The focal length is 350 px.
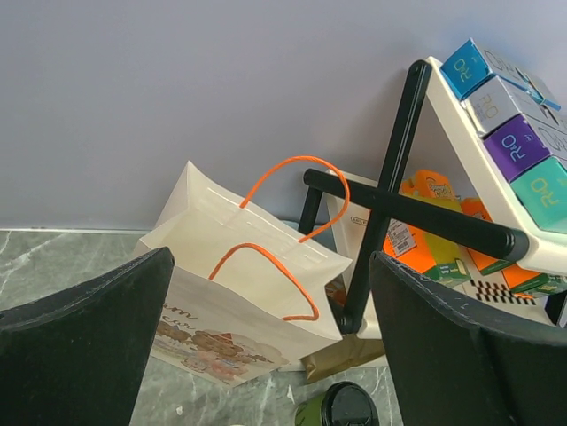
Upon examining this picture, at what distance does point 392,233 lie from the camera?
0.48 metres

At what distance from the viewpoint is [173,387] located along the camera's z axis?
0.48 meters

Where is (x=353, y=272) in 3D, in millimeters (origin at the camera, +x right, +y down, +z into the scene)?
(86, 69, 424)

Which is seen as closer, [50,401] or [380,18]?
[50,401]

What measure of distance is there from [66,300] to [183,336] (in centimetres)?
34.0

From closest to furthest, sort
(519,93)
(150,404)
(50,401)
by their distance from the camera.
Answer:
(50,401) < (519,93) < (150,404)

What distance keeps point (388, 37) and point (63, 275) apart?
516mm

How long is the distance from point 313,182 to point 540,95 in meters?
0.30

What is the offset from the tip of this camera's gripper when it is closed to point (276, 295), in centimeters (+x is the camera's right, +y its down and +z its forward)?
(-0.1, 8.3, 28.8)

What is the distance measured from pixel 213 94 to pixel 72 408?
0.35m

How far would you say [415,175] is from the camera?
1.928 ft

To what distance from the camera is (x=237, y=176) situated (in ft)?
1.73

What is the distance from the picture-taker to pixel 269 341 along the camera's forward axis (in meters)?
0.35

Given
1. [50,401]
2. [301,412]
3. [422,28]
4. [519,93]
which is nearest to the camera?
[50,401]

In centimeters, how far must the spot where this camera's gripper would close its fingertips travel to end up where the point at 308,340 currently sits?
21.4

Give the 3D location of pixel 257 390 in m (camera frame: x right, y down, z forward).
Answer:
(-0.039, 0.270, 0.533)

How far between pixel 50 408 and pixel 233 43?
1.083 ft

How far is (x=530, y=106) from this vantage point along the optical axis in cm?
32.8

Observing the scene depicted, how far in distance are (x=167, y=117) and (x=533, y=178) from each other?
36.6 cm

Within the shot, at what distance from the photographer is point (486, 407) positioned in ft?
0.22

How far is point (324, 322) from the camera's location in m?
0.33

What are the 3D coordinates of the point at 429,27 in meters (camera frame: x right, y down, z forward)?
(0.159, -0.203, 0.372)

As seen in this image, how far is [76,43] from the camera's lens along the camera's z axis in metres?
0.29

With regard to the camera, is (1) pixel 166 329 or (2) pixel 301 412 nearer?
(1) pixel 166 329

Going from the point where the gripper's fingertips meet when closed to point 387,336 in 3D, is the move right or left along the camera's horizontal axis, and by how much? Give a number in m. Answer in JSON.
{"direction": "right", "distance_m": 0.043}

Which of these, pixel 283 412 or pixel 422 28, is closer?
pixel 422 28

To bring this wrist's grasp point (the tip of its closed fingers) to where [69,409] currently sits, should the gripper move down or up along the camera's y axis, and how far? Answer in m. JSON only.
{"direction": "down", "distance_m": 0.028}
